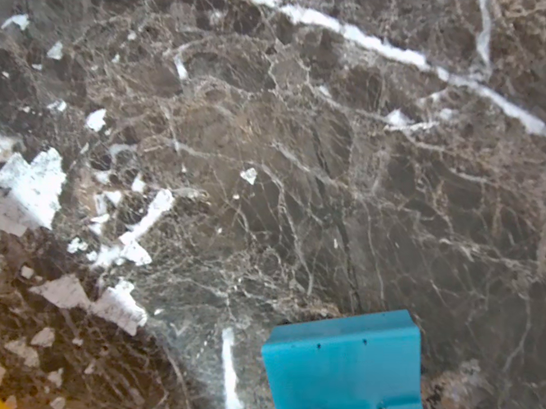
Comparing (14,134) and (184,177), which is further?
(14,134)

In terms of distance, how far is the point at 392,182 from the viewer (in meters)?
0.147

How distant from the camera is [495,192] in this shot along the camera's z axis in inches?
5.41

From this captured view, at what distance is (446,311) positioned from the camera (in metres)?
0.131

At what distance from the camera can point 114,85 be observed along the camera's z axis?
0.181 metres

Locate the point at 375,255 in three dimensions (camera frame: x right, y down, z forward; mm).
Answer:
(40, 19, 141)

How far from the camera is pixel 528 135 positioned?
0.140m

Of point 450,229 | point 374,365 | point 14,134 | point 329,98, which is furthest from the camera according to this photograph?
point 14,134

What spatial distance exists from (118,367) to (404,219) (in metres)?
0.123

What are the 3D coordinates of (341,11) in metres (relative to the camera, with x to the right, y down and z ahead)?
(0.030, -0.075, 0.168)

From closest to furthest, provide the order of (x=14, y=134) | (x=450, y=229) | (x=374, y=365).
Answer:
(x=374, y=365) < (x=450, y=229) < (x=14, y=134)

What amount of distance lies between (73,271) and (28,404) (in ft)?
0.166

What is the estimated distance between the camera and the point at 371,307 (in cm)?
13.7

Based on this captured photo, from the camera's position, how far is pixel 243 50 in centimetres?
17.3

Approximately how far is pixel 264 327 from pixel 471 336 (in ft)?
0.253

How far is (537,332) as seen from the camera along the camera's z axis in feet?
0.402

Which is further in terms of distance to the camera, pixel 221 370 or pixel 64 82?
pixel 64 82

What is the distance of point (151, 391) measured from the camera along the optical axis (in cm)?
14.7

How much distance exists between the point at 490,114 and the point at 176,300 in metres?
0.141

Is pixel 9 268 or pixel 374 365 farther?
pixel 9 268

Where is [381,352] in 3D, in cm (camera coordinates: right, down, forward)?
(3.4, 4.3, 11.2)

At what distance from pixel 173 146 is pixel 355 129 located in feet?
0.248

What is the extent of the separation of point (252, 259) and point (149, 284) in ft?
0.138
